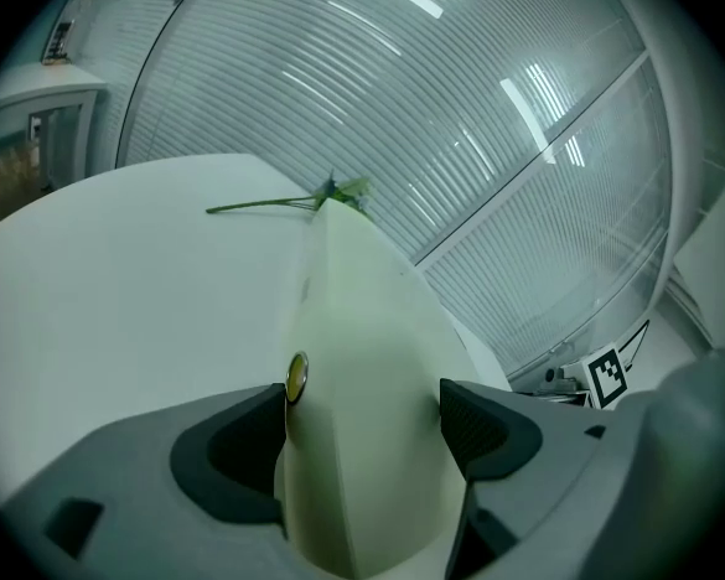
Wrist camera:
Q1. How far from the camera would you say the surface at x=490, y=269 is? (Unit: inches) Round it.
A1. ~21 in

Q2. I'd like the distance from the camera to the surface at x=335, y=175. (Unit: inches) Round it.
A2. ~16 in

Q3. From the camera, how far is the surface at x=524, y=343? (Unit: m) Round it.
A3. ~0.76 m

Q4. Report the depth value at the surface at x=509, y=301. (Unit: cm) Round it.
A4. ~61 cm

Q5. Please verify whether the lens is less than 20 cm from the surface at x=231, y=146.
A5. no

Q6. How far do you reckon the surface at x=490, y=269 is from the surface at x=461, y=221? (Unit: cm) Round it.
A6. ~20 cm

